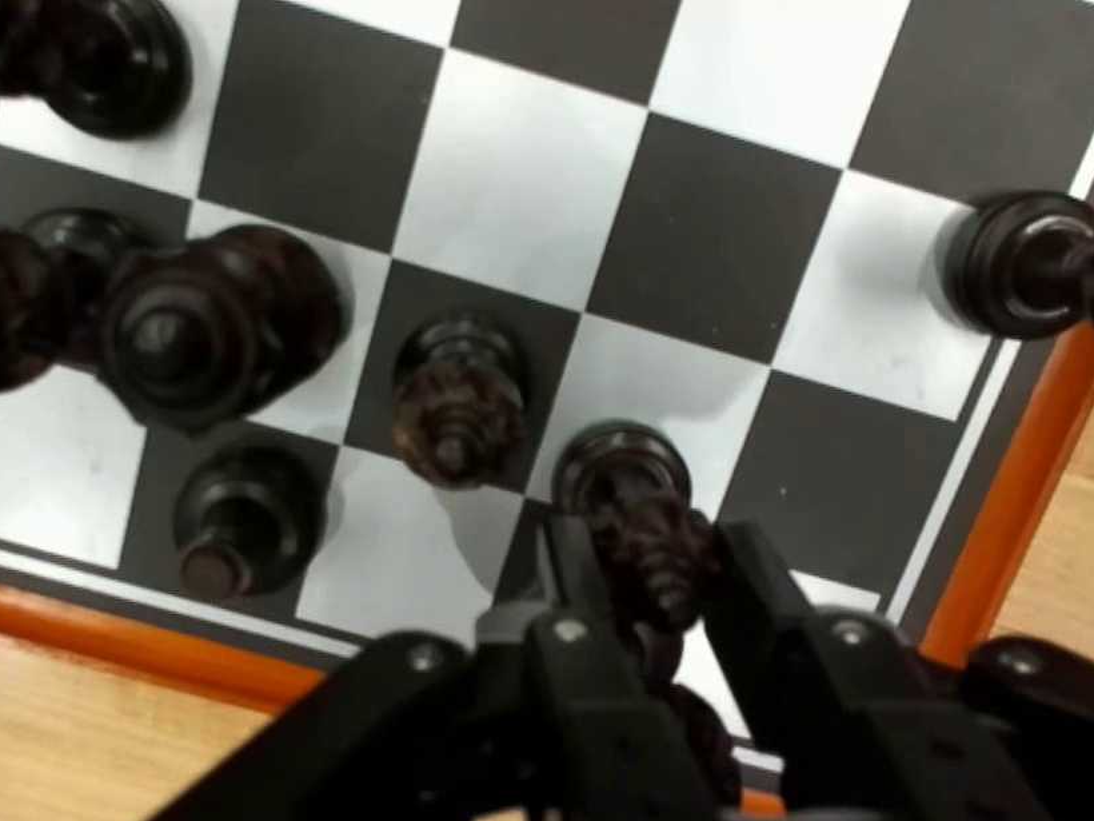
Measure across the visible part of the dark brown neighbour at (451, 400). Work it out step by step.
Real size ~ 2.1 cm
Endpoints: (391, 397), (527, 405)
Apparent size = sqrt((527 - 391)**2 + (405 - 397)**2) = 136 px
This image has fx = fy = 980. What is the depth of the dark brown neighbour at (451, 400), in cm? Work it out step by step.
Distance from the camera = focal length * real size / apparent size = 980 * 2.1 / 136 = 15.1 cm
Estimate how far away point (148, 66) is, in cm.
17.5
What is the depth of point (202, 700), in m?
0.231
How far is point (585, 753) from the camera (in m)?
0.094
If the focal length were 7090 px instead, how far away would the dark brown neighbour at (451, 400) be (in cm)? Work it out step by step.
Distance from the camera = focal length * real size / apparent size = 7090 * 2.1 / 136 = 109.5 cm
